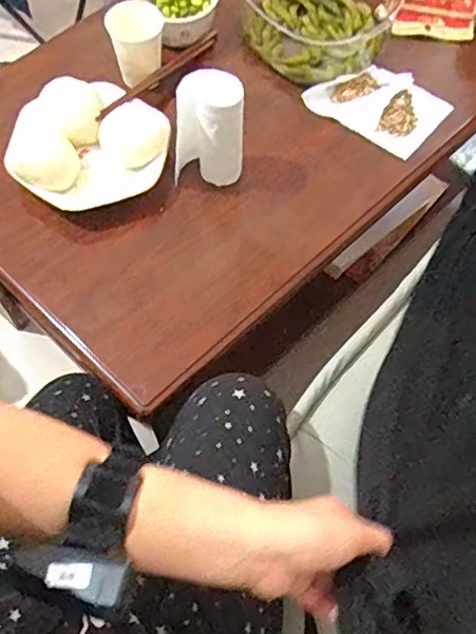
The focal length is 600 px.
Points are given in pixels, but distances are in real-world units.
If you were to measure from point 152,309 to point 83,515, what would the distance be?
1.291ft

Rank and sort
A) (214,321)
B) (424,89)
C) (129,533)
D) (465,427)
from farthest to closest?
1. (424,89)
2. (214,321)
3. (465,427)
4. (129,533)

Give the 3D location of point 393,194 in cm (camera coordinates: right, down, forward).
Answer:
(20.1, -15.5, 79.9)

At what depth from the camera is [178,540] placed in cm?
33.8

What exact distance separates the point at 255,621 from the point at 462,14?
2.901ft

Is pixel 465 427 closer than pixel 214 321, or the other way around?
pixel 465 427

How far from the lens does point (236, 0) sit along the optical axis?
0.89 meters

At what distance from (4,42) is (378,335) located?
4.082 ft

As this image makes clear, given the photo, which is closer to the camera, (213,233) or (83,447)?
(83,447)

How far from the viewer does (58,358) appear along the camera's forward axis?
128.6cm

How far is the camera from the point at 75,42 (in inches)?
34.35

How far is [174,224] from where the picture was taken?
0.77 metres

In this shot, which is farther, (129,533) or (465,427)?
(465,427)

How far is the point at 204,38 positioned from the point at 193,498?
2.421 ft

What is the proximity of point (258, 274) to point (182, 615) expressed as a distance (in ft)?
1.32

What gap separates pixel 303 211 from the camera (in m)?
0.78

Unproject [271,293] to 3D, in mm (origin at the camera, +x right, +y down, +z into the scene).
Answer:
(40, -25, 721)

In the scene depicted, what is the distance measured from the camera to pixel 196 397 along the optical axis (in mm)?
621

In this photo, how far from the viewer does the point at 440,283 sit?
78.2 centimetres

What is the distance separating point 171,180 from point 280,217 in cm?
14.5

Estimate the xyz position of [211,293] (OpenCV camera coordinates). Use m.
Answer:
(-0.032, -0.025, 0.723)

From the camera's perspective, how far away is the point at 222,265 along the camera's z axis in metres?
0.74

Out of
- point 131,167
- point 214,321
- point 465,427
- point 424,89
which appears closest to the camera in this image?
point 465,427
